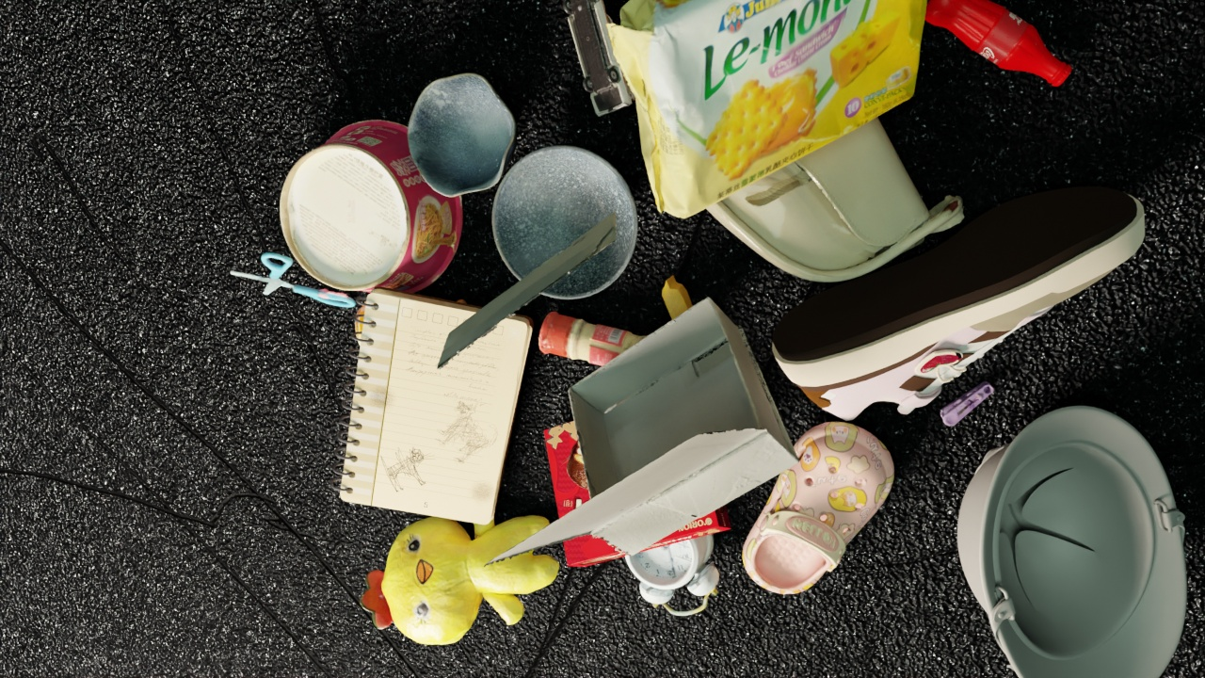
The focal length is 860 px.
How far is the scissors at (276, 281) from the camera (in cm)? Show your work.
Edges: (230, 272), (356, 304)
Actual size parallel to the image plane ≈ 13.2 cm
Size in pixels = √((356 − 230)² + (304 − 272)²) = 130 px
Distance from the camera = focal length × actual size / size in pixels = 860 × 13.2 / 130 = 87.3 cm
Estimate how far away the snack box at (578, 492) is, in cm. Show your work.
Edges: (557, 510), (727, 510)
Actual size parallel to the image plane ≈ 16.2 cm
Size in pixels = 727 − 557 = 170 px
Distance from the camera = focal length × actual size / size in pixels = 860 × 16.2 / 170 = 82.0 cm
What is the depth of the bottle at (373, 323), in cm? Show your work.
Edges: (357, 303), (466, 305)
Actual size parallel to the image plane ≈ 10.9 cm
Size in pixels = √((466 − 357)² + (305 − 303)²) = 109 px
Distance from the camera = focal length × actual size / size in pixels = 860 × 10.9 / 109 = 86.0 cm
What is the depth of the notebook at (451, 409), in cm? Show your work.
Edges: (447, 301), (412, 513)
Actual size parallel to the image plane ≈ 21.0 cm
Size in pixels = √((447 − 412)² + (513 − 301)²) = 215 px
Distance from the camera = focal length × actual size / size in pixels = 860 × 21.0 / 215 = 84.0 cm
